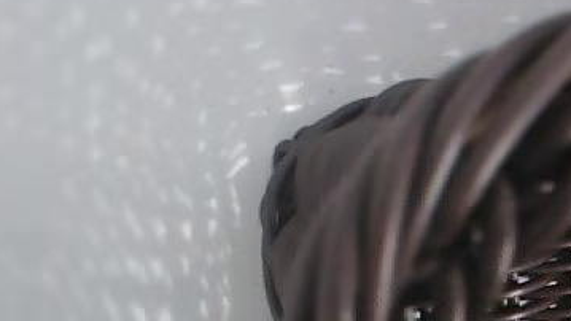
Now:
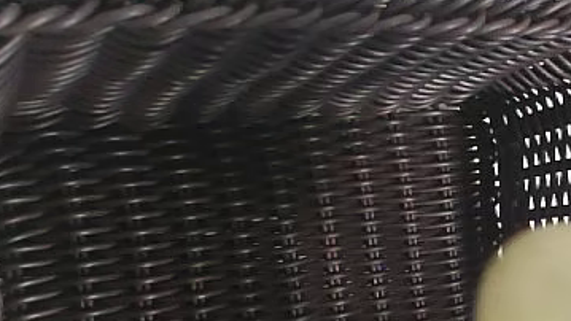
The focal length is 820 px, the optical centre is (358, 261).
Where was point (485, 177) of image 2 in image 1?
out of view
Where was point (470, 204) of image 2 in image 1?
out of view
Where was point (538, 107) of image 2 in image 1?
out of view
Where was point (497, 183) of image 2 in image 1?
out of view
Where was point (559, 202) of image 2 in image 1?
out of view
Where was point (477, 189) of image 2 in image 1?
out of view
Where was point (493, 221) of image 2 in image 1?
out of view
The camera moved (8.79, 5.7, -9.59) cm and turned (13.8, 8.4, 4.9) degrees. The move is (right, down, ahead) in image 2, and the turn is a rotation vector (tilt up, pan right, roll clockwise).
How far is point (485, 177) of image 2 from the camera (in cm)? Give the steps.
Same point in image 1: out of view, so can't triangulate
Depth ≈ 35.9 cm
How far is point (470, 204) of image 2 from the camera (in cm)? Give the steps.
Same point in image 1: out of view, so can't triangulate
Depth ≈ 35.6 cm
